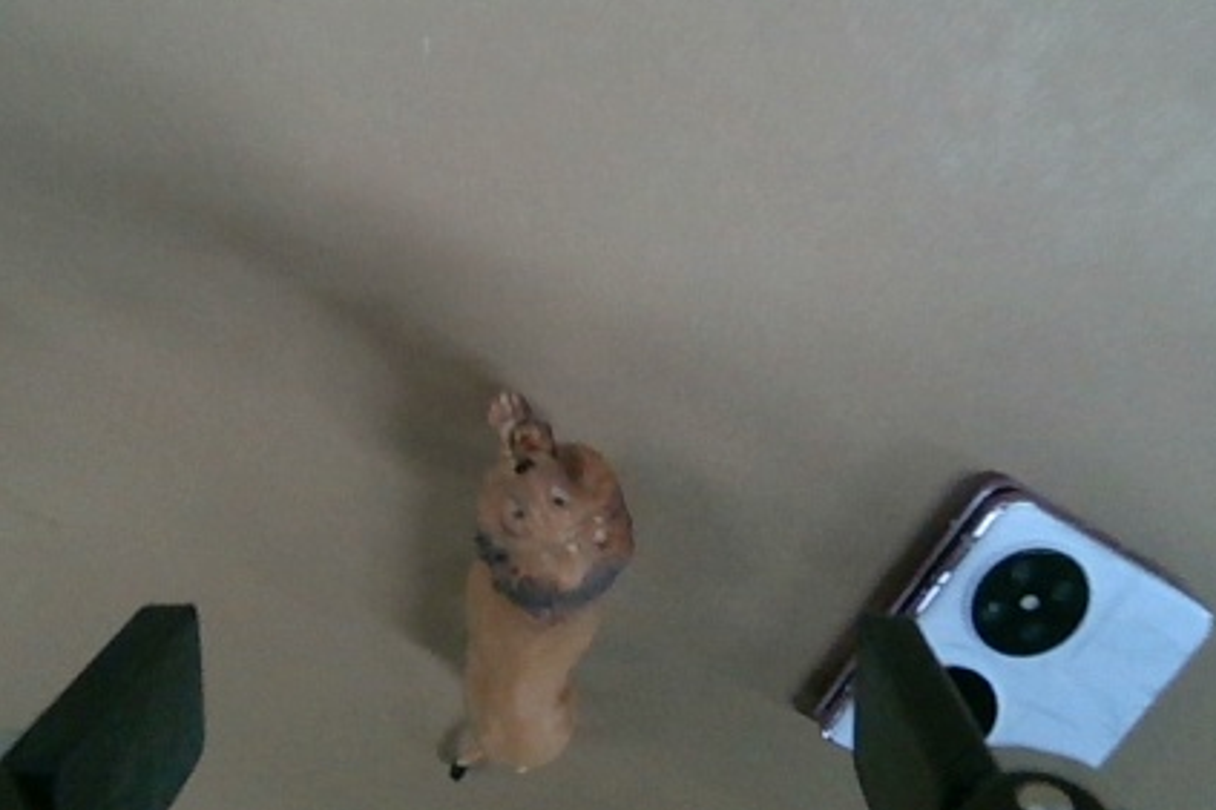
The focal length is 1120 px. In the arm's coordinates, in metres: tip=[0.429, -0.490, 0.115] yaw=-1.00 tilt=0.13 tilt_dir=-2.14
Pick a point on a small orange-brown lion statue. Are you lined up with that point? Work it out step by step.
Small orange-brown lion statue: at (533, 584)
Spot straight below the gripper: (532, 539)
Offset right in the image ≈ 0.001 m
Offset up in the image ≈ -0.010 m
Image right, in the arm's axes = (cos(yaw), sin(yaw)) = (cos(-1.00), sin(-1.00)) = (0.540, -0.841)
Image up, in the arm's axes = (-sin(yaw), cos(yaw)) = (0.841, 0.540)
Move = offset right × image right + offset up × image up = 0.001 × (0.540, -0.841) + (-0.010) × (0.841, 0.540) = (-0.008, -0.006) m
New position = tip + move = (0.429, -0.490) + (-0.008, -0.006) = (0.421, -0.496) m
Distance to move = √((-0.008)² + (-0.006)²) = 0.010 m
Lined up (within 0.02 m)? 0.010 < 0.02, so yes
